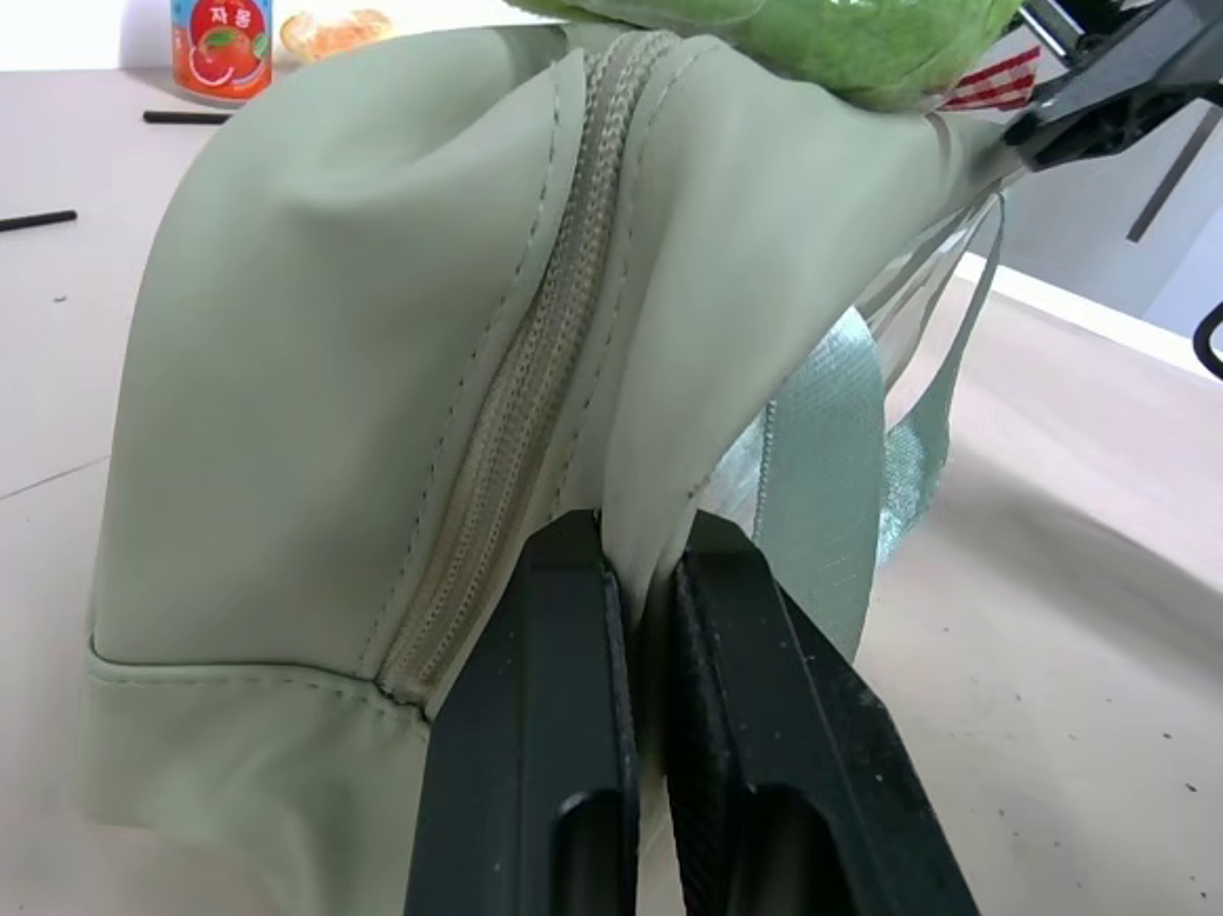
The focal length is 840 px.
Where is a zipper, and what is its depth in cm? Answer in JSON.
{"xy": [504, 458], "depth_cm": 10.2}
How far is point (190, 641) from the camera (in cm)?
11.4
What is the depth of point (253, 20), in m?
0.537
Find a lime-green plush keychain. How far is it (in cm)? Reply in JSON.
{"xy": [809, 26], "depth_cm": 11.2}
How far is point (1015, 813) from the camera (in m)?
0.231
